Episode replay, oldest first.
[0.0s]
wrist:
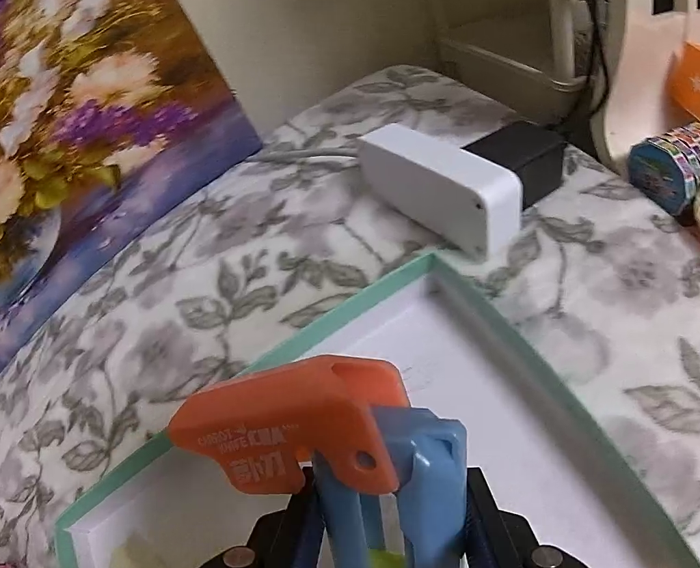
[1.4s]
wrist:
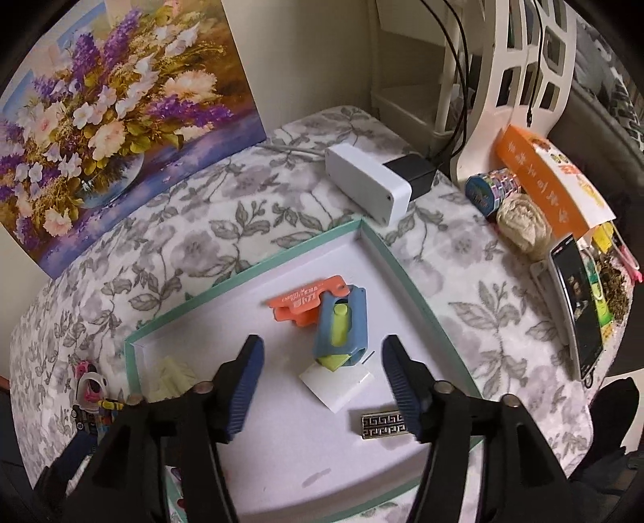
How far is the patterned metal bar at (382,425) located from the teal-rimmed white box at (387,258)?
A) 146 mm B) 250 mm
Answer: A) 146 mm
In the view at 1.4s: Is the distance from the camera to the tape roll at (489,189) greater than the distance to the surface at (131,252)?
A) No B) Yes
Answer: A) No
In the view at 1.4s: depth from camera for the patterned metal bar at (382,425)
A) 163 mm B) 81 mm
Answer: A) 163 mm
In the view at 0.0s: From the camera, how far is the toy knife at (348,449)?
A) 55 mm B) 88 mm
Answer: B) 88 mm
